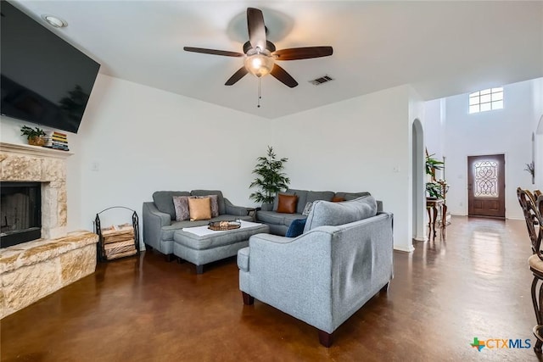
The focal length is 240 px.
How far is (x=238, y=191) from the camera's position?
5234 millimetres

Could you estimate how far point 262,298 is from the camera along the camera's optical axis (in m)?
1.89

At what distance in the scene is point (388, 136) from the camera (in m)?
3.97

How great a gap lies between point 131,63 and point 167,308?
2986mm

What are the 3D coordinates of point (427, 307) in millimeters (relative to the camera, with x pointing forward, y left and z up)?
(2037, -1343, -1090)

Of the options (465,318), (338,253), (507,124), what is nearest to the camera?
(338,253)

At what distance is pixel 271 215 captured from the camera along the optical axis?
453cm

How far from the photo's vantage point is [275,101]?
459cm

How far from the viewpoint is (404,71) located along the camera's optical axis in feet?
10.8

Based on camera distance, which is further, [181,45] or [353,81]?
[353,81]

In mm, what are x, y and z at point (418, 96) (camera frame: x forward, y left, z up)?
(4180, -2605, 1501)

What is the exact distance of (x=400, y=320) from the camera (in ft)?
6.04

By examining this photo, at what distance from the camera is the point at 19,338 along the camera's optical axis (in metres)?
1.63

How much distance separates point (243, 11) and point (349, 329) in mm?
2767

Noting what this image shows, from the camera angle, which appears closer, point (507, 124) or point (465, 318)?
point (465, 318)

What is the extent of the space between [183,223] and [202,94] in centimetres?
229

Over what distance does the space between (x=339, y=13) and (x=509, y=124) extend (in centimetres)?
816

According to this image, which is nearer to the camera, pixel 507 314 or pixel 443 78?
pixel 507 314

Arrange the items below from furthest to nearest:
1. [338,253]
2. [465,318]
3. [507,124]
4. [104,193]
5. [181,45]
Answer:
[507,124] → [104,193] → [181,45] → [465,318] → [338,253]

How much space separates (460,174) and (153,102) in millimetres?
9323

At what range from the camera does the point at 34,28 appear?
2199 mm

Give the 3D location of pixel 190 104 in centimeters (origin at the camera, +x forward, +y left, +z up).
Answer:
(441, 151, 142)

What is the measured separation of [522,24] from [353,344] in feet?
10.9
